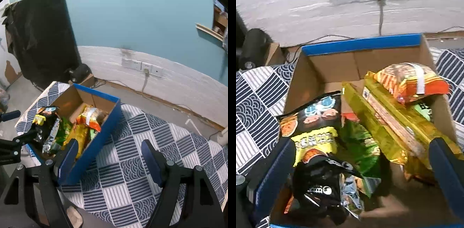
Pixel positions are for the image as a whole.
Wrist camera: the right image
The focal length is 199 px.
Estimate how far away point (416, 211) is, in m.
0.26
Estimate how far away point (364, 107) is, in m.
0.32
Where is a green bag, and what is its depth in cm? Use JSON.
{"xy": [362, 152], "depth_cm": 26.8}
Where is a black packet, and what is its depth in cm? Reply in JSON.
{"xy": [320, 188], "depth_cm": 20.8}
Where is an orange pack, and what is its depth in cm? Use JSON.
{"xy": [411, 81], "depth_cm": 24.6}
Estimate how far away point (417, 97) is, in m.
0.27
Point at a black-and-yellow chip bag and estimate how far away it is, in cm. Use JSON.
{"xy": [314, 123], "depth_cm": 20.2}
